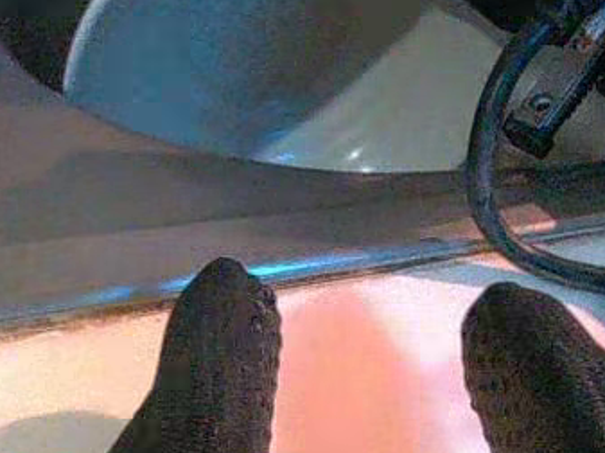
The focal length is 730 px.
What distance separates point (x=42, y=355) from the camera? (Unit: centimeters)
14 cm
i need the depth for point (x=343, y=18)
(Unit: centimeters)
27 cm
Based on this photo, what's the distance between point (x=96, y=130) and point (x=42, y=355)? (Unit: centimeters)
8 cm
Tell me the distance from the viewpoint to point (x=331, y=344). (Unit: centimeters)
15 cm
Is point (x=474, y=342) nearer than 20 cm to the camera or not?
yep
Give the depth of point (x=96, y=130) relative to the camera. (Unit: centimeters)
19 cm
